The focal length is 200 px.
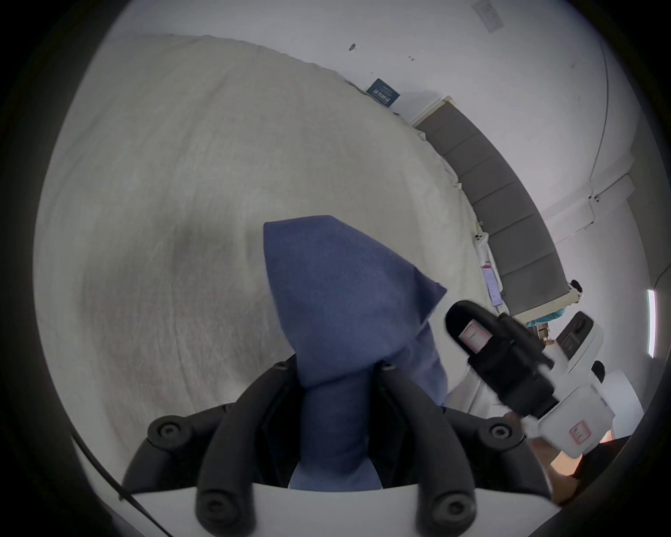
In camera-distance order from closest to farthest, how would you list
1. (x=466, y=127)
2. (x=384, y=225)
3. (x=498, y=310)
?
(x=384, y=225), (x=498, y=310), (x=466, y=127)

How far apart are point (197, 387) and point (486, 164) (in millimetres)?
1063

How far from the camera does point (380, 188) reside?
0.303 meters

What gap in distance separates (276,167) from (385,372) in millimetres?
207

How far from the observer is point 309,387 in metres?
0.087

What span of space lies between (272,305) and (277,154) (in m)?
0.167

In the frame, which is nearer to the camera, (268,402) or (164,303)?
(268,402)

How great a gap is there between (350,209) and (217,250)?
0.529ft

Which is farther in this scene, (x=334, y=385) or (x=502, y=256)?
(x=502, y=256)

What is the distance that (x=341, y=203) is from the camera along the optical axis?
22.9 centimetres

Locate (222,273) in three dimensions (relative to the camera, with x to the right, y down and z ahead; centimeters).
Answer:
(-7.9, 0.3, 12.4)

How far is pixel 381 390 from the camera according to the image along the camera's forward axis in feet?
0.245

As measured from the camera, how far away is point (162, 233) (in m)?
0.102

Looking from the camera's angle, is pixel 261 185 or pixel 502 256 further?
pixel 502 256

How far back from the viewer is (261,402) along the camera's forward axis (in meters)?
0.060

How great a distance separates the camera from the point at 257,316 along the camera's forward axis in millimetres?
129

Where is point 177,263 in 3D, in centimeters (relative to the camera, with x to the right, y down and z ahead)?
(-10.6, -0.4, 10.5)

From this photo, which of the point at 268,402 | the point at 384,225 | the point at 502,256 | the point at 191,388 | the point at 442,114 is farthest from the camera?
the point at 442,114

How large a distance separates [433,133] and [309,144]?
99.1 cm

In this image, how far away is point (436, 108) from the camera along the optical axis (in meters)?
0.802

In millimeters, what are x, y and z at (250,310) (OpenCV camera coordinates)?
(-59, 28, 127)

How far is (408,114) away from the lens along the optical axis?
92.3 cm

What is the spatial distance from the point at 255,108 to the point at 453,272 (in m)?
0.469
